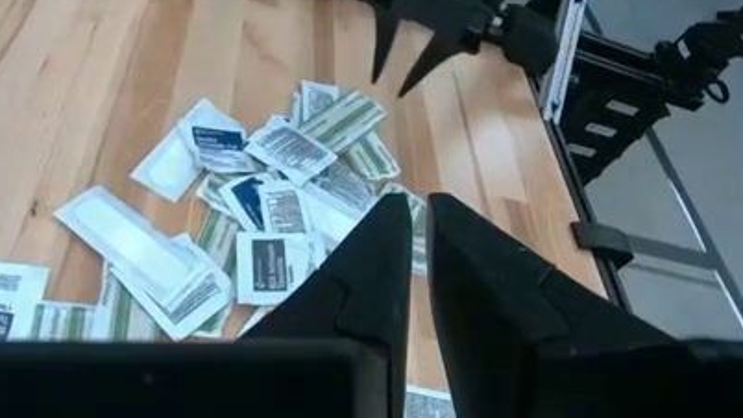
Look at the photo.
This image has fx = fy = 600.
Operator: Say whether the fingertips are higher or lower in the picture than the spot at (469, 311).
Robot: Higher
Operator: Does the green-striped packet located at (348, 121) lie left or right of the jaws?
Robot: Left
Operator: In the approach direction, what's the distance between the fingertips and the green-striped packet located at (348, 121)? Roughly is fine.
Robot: 362 millimetres
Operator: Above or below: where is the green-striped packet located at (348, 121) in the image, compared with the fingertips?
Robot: Above
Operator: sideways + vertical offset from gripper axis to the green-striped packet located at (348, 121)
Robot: Left by 26 millimetres / down by 112 millimetres
